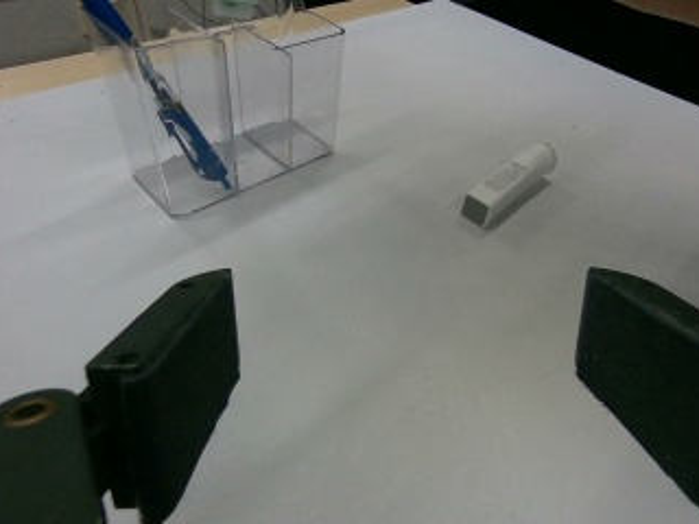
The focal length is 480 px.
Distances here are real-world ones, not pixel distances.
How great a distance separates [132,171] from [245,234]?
0.285 feet

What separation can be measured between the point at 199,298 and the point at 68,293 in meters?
0.194

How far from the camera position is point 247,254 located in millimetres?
269

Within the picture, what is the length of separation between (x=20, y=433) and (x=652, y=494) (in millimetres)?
227

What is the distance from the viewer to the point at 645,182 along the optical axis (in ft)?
1.173

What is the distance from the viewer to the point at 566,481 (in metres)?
0.194

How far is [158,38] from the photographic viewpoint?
0.881ft

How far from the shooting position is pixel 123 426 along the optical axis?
65 mm

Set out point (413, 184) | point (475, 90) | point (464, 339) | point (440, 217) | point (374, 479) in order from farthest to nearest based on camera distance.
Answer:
point (475, 90) → point (413, 184) → point (440, 217) → point (464, 339) → point (374, 479)

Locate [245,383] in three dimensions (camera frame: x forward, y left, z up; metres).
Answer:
(0.215, 0.046, -0.054)

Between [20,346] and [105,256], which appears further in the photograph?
[105,256]

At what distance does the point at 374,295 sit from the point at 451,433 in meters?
0.082

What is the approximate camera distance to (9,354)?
21.5 cm

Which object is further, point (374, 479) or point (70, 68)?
point (70, 68)

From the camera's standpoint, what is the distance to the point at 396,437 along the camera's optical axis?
0.202 meters

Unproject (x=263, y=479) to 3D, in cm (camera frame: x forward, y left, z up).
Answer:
(18.6, 3.3, -8.5)

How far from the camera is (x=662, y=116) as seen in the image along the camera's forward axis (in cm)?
44.1

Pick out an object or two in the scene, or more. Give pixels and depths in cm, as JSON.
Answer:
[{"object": "pen holder", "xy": [282, 99], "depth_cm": 28.1}, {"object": "white stick", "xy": [507, 184], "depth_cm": 30.2}, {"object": "blue pen", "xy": [180, 123], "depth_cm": 24.6}]
